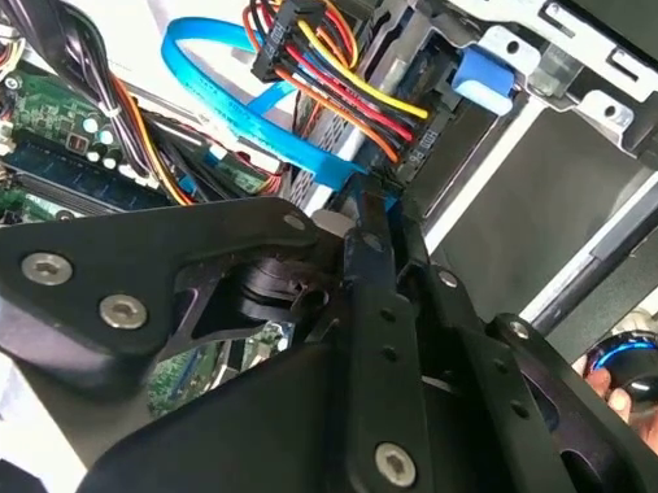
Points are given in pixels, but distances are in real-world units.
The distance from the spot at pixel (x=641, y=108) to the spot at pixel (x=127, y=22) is 24.9cm.
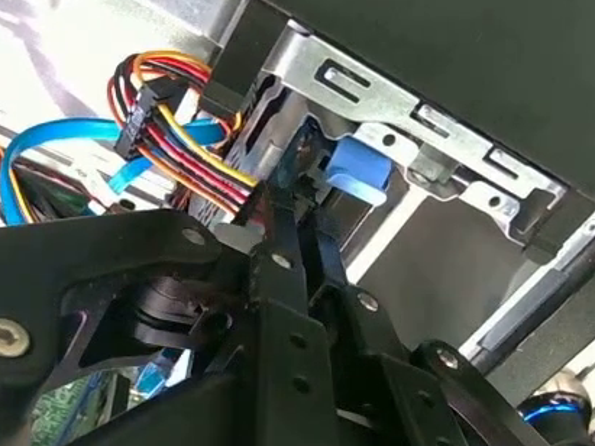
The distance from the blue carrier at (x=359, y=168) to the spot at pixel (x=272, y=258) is 4.1cm.
